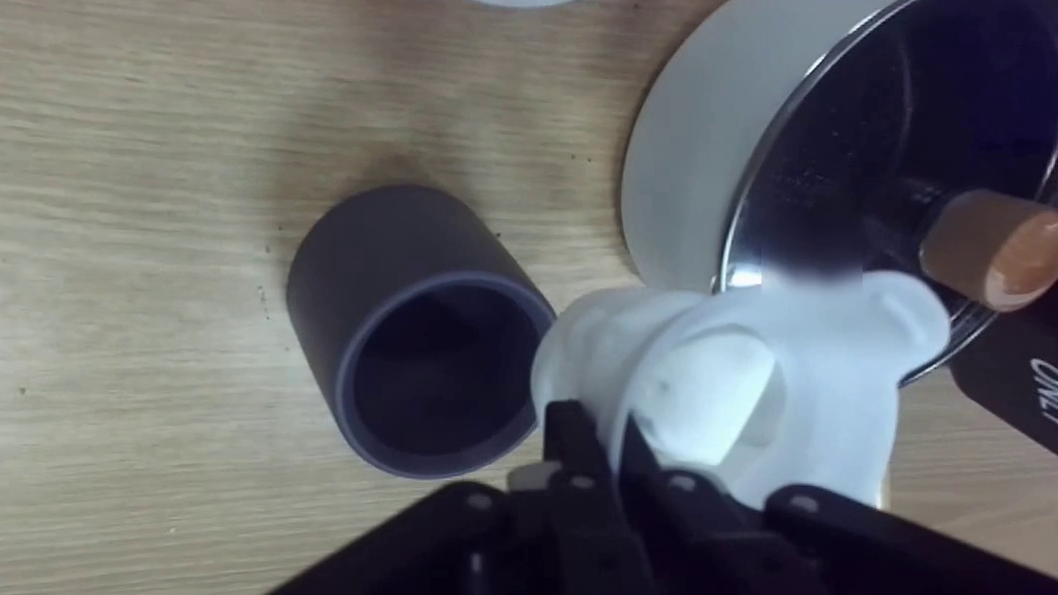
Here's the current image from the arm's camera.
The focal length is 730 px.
(1) The dark grey cylindrical cup length? Report lengths in cm.
Solution: 11.6 cm.
(2) How wide is the dark grey cylindrical cup, so I know how far to open the claw? Report lengths in cm.
Solution: 7.8 cm.
(3) Guess how far the dark grey cylindrical cup is from the lens. Report lengths in cm.
Solution: 22.8 cm.
